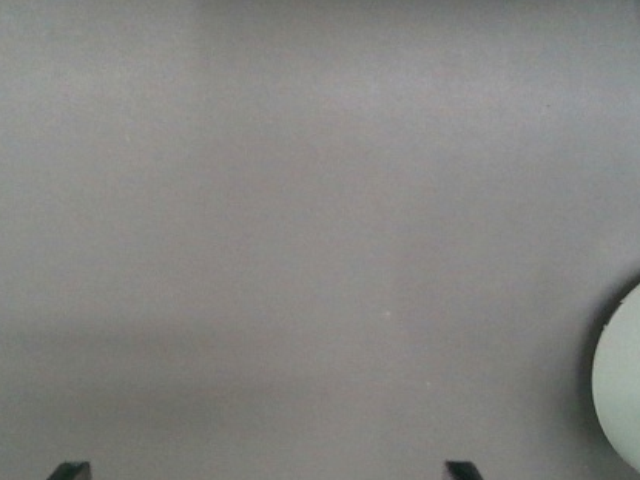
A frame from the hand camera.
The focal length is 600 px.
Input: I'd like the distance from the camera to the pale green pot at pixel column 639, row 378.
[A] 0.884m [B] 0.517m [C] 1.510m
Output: B
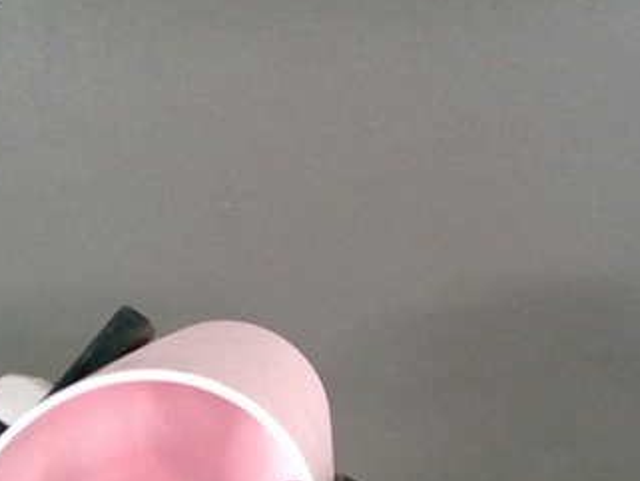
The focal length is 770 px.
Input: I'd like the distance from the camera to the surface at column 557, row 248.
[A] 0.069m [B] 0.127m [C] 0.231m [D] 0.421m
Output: D
